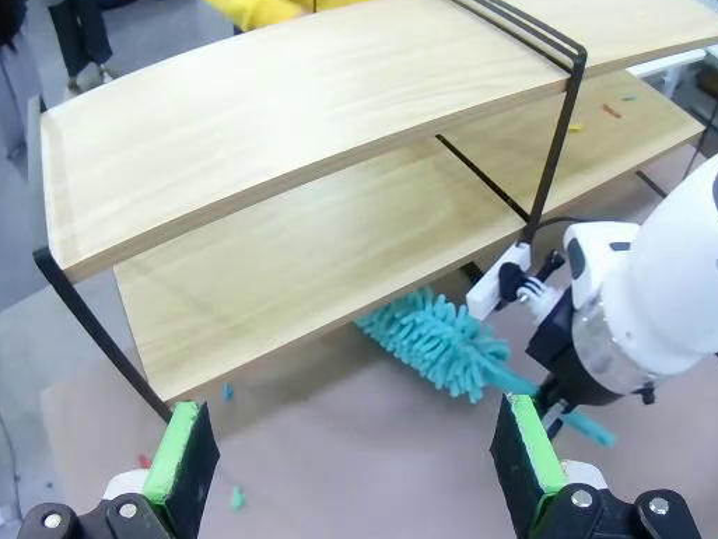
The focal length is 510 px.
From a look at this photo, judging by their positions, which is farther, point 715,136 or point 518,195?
point 715,136

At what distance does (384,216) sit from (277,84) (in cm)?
20.5

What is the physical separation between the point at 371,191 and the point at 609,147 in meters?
0.32

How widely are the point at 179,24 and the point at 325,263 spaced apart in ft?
11.28

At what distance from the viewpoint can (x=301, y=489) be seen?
0.51 m

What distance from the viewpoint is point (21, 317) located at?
1.63m

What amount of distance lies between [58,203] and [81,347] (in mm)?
1504

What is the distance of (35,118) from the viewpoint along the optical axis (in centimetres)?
32.0

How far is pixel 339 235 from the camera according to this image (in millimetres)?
510

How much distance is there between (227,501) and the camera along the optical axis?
0.50 m

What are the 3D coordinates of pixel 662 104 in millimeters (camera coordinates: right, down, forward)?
(469, -255, 658)

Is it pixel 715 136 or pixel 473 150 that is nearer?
pixel 473 150

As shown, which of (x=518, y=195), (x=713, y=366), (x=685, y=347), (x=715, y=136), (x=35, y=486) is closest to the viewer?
(x=685, y=347)

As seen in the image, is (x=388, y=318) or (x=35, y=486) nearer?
(x=388, y=318)

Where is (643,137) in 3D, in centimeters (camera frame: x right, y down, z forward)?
(38.9, -18.1, 60.5)

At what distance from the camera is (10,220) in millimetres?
1963

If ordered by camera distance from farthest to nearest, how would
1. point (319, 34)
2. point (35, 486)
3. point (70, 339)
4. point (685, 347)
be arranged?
point (70, 339) > point (35, 486) > point (319, 34) > point (685, 347)

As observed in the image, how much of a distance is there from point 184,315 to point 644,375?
0.38 meters

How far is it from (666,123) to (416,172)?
40.4 cm

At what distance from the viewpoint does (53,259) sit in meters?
0.24

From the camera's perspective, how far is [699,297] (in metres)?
0.20

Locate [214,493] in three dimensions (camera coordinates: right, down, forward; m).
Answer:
(-0.157, 0.244, 0.502)

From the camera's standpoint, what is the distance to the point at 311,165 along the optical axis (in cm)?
30.4
